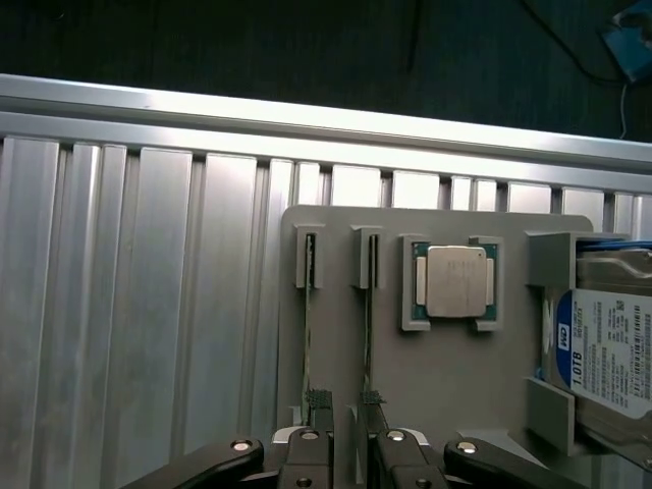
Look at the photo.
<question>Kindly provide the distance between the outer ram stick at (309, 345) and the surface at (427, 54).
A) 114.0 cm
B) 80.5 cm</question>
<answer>A</answer>
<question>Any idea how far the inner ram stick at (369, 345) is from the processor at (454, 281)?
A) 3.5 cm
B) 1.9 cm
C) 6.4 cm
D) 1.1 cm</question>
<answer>C</answer>
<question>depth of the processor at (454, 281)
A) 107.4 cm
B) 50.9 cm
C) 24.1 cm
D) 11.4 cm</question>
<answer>C</answer>
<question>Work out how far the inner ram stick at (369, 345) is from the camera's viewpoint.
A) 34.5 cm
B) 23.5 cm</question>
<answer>B</answer>
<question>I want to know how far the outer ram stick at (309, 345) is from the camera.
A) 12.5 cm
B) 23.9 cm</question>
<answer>B</answer>
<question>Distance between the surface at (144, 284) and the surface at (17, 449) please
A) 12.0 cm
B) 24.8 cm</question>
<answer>A</answer>
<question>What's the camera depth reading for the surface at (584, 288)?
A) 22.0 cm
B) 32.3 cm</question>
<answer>A</answer>
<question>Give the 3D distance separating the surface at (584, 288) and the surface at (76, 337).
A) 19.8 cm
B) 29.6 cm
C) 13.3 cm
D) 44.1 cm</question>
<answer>B</answer>
